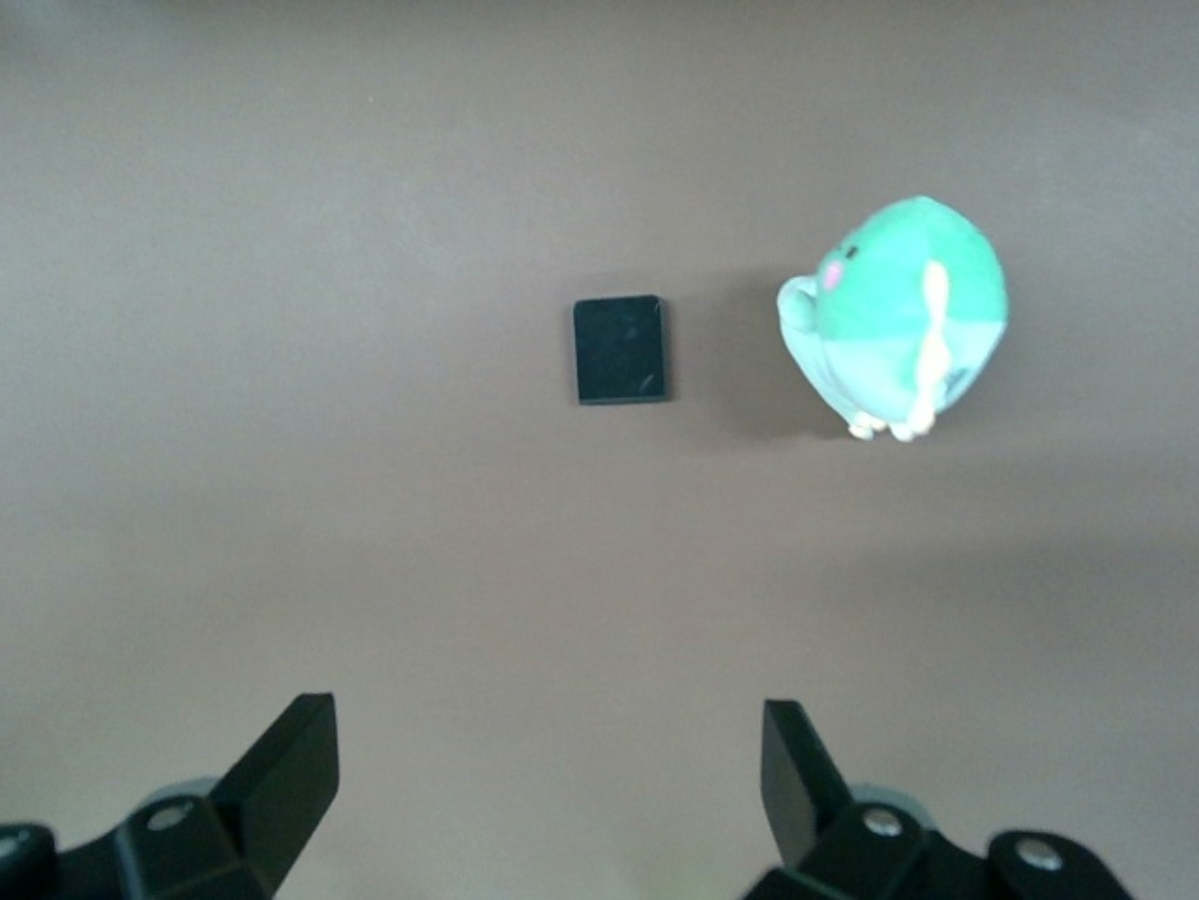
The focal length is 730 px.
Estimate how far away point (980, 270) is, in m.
0.386
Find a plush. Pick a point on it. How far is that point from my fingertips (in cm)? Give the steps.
Where the fingertips would meet: pixel (556, 717), depth ≈ 16.4 cm
Plush: pixel (896, 323), depth ≈ 39.2 cm
Ahead = object depth − fingertip depth = 39.2 − 16.4 = 22.8 cm
Right of the fingertips ≈ 16.9 cm
Down from the fingertips ≈ -13.0 cm
Total distance = √(ahead² + right² + down²) = √(22.8² + 16.9² + (-13.0)²) = 31.2 cm
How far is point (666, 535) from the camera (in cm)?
61.3
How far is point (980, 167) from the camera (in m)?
0.530
